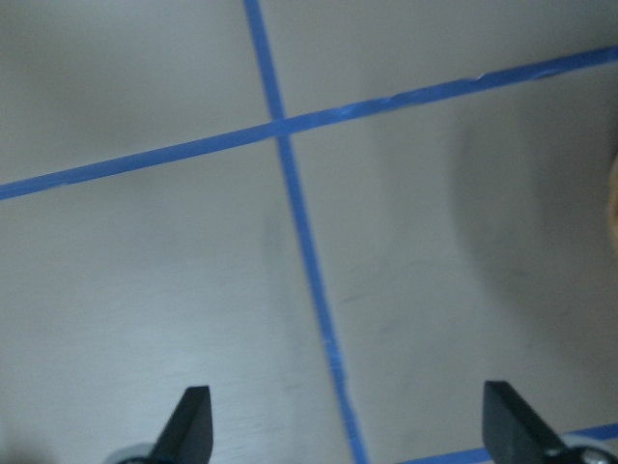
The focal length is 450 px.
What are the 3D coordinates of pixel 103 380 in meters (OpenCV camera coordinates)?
(-0.144, 0.103, 0.304)

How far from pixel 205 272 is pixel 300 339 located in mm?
77

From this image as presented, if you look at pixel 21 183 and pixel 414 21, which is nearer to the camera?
pixel 414 21

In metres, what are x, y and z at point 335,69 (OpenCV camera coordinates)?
(0.013, -0.101, 0.282)

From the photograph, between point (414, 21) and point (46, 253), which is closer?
point (414, 21)

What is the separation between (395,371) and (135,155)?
22.1 centimetres

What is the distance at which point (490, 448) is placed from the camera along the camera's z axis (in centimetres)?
14.0

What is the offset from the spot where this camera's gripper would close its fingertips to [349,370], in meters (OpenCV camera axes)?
(0.012, 0.033, 0.135)

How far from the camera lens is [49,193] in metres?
0.297

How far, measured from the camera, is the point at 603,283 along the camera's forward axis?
28.0 cm

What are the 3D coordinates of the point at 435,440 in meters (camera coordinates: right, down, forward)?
(0.079, 0.139, 0.294)

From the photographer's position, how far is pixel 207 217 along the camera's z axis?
29.2 centimetres

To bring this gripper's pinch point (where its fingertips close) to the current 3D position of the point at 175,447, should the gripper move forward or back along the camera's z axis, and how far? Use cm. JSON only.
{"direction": "back", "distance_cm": 4.9}

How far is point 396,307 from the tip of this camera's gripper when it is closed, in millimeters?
137

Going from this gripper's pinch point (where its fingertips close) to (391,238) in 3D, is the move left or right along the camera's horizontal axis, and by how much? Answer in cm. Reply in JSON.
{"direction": "right", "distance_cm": 3.8}

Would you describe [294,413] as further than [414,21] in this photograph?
Yes

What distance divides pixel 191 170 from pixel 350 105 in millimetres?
110

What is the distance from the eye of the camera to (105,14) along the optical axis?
0.287m

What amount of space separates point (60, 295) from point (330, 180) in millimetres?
198

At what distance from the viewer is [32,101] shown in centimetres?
29.3

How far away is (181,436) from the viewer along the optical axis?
0.115 metres

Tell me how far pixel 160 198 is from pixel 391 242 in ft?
0.503

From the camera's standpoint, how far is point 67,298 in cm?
30.1

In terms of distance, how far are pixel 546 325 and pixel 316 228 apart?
15.9 cm

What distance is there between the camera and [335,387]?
0.295m
